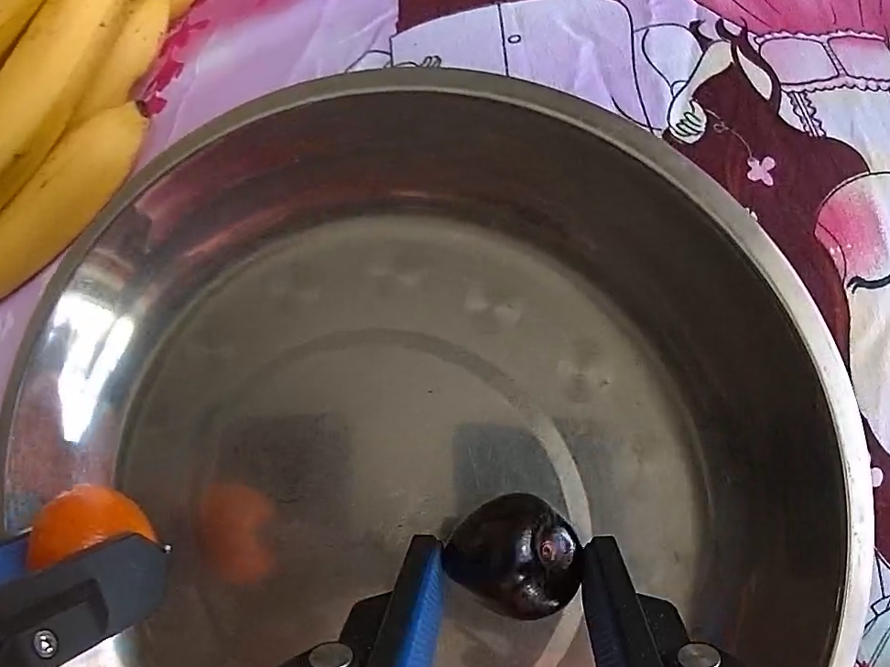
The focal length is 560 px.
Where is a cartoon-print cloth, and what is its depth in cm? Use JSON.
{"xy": [753, 8], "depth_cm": 15.4}
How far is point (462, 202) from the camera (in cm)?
14.3
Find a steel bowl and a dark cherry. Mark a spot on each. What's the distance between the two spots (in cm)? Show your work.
Steel bowl: pixel (382, 301), depth ≈ 14.9 cm
Dark cherry: pixel (514, 549), depth ≈ 11.2 cm
Offset in the image plane ≈ 6.8 cm
Depth offset = 14.9 − 11.2 = 3.7 cm
Straight-line distance = √(offset in the image plane² + depth offset²) = √(6.8² + 3.7²) = 7.7 cm
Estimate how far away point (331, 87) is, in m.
0.121
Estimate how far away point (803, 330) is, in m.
0.107
